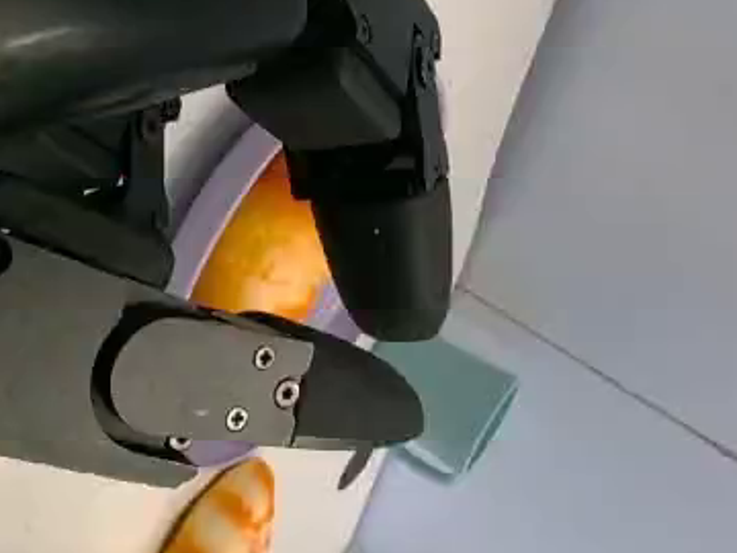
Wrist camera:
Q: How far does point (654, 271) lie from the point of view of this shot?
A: 21.6in
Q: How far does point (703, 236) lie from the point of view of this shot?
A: 20.5in
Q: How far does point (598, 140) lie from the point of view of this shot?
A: 21.3in
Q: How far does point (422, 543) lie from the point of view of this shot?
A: 30.5in
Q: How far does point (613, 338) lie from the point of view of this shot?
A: 23.0in
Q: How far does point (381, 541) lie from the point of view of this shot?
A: 31.9in
